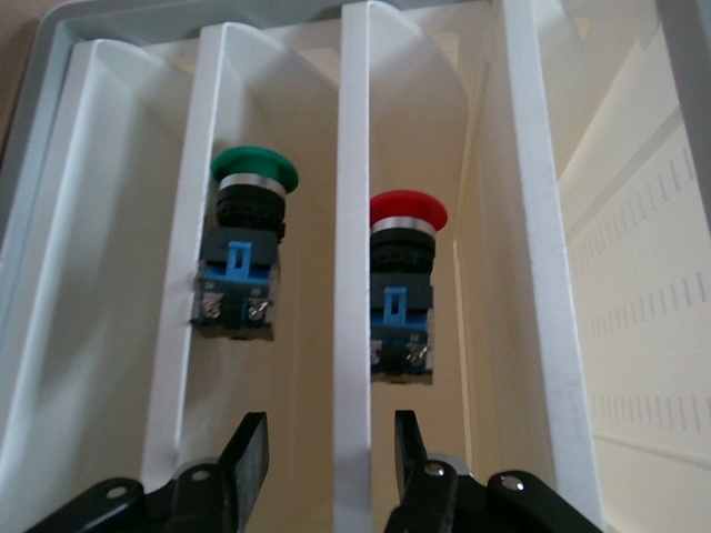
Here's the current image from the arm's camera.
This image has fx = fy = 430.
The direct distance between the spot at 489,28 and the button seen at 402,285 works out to 12.4 cm.
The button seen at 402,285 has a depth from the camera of 16.5 cm.
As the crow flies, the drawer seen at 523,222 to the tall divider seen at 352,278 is 6.2 cm.
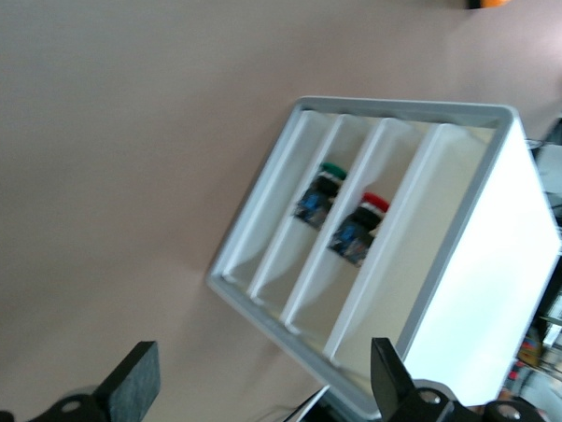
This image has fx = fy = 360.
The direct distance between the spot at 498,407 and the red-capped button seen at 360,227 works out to 29.3 cm.
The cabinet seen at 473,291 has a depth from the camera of 33.2 cm.
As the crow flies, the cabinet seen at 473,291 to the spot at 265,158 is 30.2 cm.
